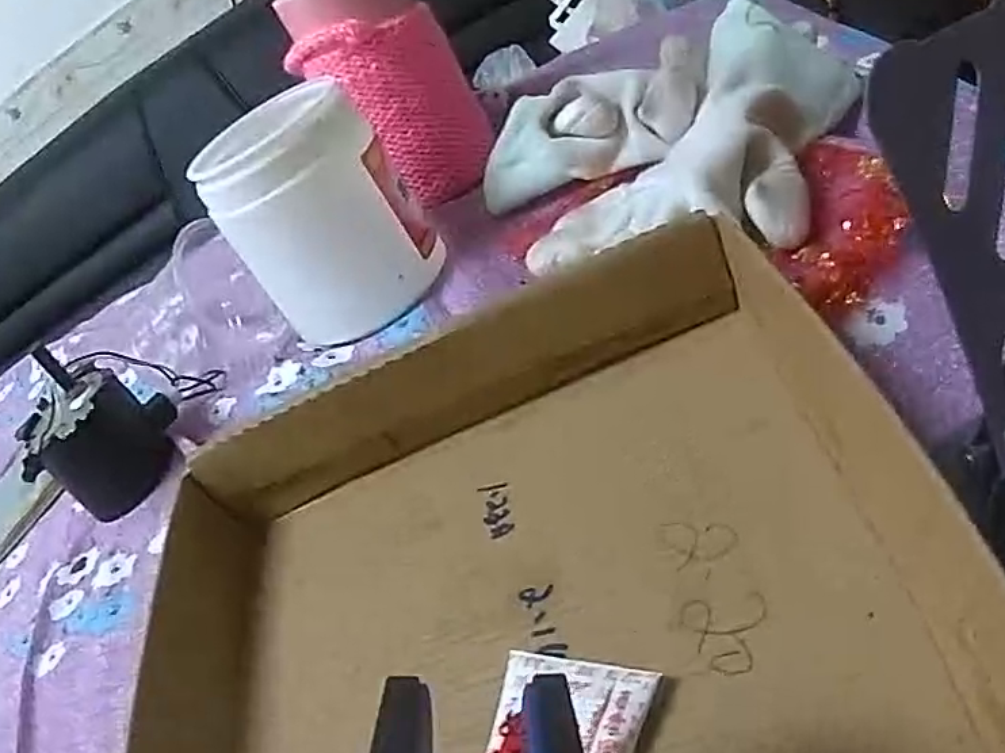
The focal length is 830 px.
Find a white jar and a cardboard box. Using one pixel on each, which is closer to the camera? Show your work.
White jar: at (298, 184), depth: about 33.3 cm
Cardboard box: at (728, 515), depth: about 21.5 cm
Compare the depths: 21.5 < 33.3
Closer to the camera: cardboard box
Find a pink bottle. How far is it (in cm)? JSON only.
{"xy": [344, 2], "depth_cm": 37.2}
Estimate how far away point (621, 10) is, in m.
0.96
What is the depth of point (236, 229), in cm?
35.2
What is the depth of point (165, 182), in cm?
131.0
